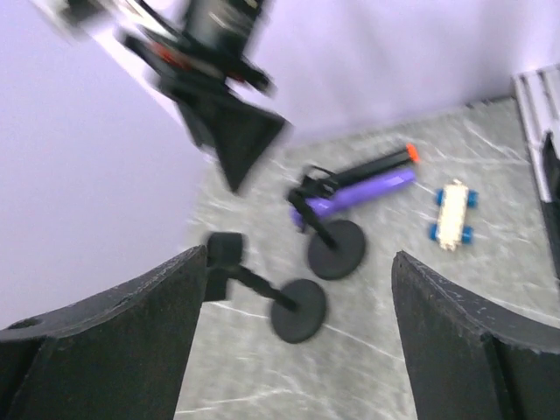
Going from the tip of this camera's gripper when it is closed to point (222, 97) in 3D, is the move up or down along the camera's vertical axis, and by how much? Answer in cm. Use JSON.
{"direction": "up", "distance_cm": 9.3}

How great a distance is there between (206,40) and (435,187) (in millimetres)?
500

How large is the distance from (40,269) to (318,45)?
0.589 metres

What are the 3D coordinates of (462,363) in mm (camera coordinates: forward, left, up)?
(75, -38, -32)

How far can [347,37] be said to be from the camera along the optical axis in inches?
25.80

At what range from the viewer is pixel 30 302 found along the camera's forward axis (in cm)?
59.4

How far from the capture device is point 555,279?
1.566 feet

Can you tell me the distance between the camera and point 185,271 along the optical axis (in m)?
0.129

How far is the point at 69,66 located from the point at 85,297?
1.317ft

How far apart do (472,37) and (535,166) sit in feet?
0.803

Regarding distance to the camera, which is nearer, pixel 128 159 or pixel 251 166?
pixel 251 166

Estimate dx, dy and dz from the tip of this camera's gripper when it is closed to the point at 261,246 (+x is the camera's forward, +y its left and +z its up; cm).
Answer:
(60.9, 4.3, -5.4)

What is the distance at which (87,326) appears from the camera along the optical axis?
77 mm

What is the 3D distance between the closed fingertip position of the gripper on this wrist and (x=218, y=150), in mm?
160

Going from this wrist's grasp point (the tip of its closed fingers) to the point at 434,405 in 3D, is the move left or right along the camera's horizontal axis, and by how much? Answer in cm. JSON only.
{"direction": "right", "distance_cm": 3.2}

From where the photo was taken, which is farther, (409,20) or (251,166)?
(409,20)

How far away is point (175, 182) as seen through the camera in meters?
0.885

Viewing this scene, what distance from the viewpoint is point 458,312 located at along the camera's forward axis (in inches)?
3.22

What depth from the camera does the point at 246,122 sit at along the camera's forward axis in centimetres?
27.8

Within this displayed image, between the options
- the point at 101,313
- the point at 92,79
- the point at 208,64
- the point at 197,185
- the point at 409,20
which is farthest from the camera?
the point at 197,185

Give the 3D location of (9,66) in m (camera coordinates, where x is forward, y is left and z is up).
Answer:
(0.612, 0.411, 0.218)

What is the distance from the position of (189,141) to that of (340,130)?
370 millimetres

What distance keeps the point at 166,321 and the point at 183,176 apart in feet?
2.714

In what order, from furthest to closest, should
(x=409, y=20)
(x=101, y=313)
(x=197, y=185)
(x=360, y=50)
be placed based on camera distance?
(x=197, y=185) → (x=360, y=50) → (x=409, y=20) → (x=101, y=313)

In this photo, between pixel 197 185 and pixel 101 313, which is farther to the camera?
pixel 197 185

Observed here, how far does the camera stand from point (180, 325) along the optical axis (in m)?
0.125

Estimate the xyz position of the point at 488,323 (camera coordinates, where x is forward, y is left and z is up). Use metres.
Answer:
(0.074, -0.043, -0.024)
